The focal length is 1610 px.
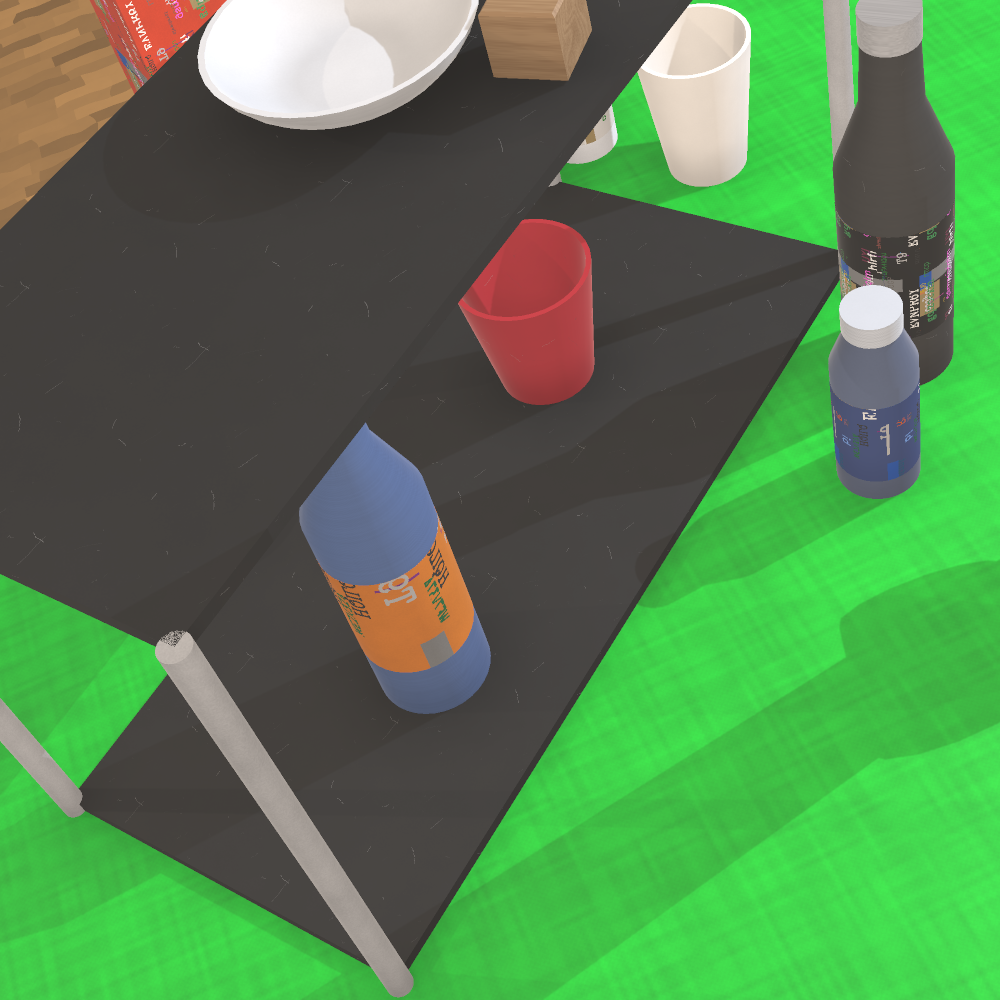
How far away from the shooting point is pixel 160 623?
1.747ft

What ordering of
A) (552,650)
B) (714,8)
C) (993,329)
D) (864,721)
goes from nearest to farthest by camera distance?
(864,721) → (552,650) → (993,329) → (714,8)

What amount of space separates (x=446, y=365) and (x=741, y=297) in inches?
7.11

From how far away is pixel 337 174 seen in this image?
2.160 ft

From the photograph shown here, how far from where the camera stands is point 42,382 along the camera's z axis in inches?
24.33

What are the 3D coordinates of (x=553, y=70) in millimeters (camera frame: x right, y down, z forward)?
(22, -176, 661)

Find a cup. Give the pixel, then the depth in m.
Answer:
[705, 100], 0.971 m

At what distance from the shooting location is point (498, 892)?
0.76 m

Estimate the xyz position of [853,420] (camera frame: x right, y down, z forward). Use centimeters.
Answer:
(17.8, -4.0, 81.3)

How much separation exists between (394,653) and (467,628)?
0.131ft

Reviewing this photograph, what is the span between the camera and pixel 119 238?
2.174ft

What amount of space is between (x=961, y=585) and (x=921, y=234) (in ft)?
0.58

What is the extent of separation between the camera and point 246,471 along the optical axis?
56.7 centimetres

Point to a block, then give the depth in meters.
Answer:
(534, 37), 0.650 meters

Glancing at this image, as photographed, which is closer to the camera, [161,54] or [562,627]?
[562,627]

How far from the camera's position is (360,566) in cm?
72.4

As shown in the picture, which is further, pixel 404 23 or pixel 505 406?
pixel 505 406

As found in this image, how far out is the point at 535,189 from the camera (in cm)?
63.0

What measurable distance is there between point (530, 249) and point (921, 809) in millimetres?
382
